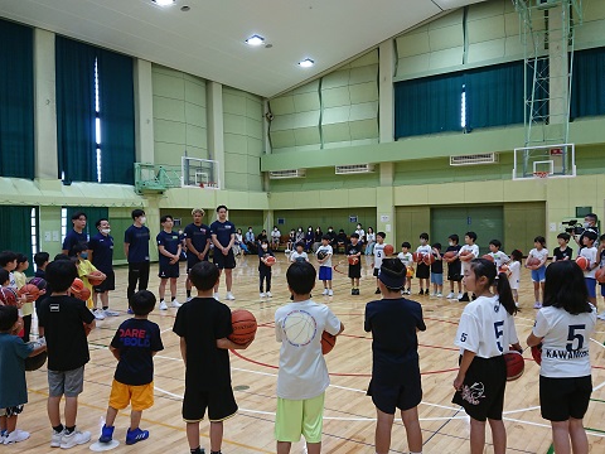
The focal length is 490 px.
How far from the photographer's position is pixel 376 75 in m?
23.2

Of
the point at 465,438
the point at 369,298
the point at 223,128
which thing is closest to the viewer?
the point at 465,438

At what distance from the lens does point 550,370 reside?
2.80m

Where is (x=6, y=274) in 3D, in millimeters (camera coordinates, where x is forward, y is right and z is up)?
(4859, -2883, -461)

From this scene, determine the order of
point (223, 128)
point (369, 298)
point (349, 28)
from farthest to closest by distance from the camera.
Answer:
point (223, 128) → point (349, 28) → point (369, 298)

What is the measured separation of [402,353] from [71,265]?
2.49 m

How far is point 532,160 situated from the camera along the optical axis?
61.0 feet

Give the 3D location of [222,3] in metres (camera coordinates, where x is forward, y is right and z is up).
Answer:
(16.45, -2.68, 7.52)

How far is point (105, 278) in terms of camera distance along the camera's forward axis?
772cm

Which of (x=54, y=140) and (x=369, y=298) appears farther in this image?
(x=54, y=140)

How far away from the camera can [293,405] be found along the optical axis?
9.66 ft

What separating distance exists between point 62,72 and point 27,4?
2.90m

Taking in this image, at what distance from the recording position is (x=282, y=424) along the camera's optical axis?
2.95 metres

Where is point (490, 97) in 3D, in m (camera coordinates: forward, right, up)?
(20.04, 7.87, 5.40)

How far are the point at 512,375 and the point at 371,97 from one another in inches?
857

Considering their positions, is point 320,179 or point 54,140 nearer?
point 54,140

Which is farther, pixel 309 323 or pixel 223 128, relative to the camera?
pixel 223 128

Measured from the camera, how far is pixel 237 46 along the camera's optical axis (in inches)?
778

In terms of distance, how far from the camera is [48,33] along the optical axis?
17.2m

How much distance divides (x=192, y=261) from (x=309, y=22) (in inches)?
497

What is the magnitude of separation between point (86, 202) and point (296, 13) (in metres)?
10.4

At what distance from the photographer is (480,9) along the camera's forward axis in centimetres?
2008

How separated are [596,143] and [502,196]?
13.0 feet
